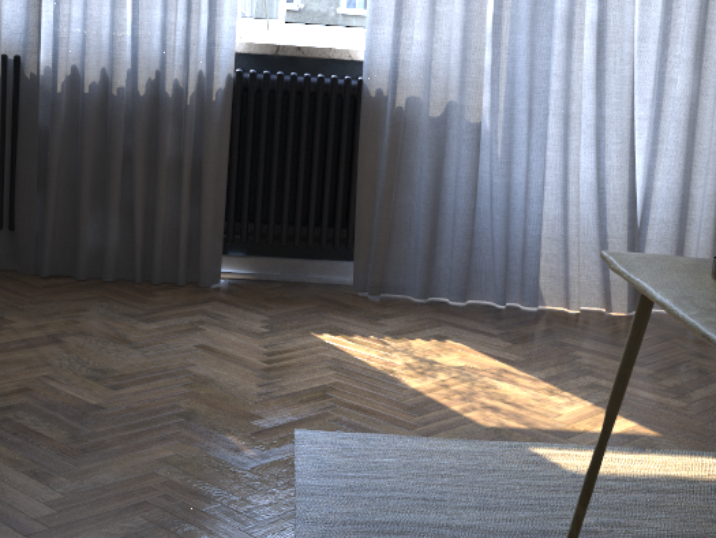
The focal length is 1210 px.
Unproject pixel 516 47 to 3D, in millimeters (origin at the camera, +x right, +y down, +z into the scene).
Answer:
(531, -744, 4035)

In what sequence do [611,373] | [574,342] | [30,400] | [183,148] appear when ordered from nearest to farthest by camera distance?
[30,400] → [611,373] → [574,342] → [183,148]

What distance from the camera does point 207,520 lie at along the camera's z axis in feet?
7.38

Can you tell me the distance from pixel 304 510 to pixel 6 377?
1.04 metres

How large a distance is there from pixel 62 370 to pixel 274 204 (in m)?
1.25

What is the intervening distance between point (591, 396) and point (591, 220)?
1.10 meters

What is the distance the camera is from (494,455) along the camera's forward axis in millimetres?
2695

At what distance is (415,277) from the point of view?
416 cm

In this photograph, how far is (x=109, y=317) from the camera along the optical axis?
364 centimetres

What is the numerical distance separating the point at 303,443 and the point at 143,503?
47cm

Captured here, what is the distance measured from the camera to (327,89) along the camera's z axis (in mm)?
4105

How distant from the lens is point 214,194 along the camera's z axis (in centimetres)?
407

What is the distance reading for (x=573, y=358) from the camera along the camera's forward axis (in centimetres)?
357

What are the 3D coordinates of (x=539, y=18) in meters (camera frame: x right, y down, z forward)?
(0.60, -0.83, 3.98)

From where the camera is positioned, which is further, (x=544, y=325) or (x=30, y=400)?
(x=544, y=325)

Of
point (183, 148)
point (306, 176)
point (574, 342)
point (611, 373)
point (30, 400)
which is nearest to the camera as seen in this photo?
point (30, 400)

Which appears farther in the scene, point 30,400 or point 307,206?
point 307,206

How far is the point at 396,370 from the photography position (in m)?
3.31

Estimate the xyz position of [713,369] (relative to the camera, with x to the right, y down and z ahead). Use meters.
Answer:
(1.03, 0.29, 3.56)

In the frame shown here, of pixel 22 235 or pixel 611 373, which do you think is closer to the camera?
pixel 611 373

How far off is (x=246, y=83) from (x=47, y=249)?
873mm

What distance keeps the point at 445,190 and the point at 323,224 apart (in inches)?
17.0
